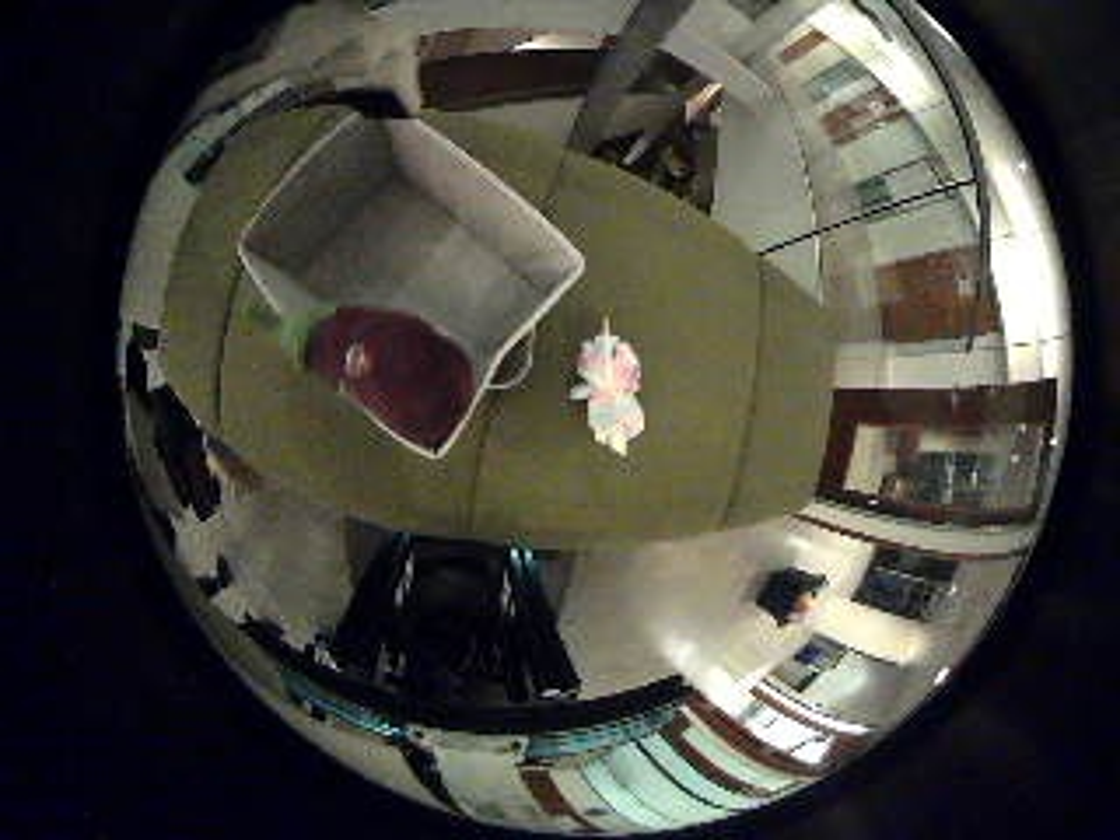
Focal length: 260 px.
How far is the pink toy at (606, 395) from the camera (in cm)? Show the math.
True span ≈ 15.4 cm
Opposite edges: (602, 331), (610, 449)
Span in the image = √((610 - 602)² + (449 - 331)²) = 118 px
Depth = focal length × true span / span in the image = 260 × 15.4 / 118 = 33.9 cm
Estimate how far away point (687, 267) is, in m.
0.509
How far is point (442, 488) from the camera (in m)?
0.329
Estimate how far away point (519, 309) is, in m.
0.373
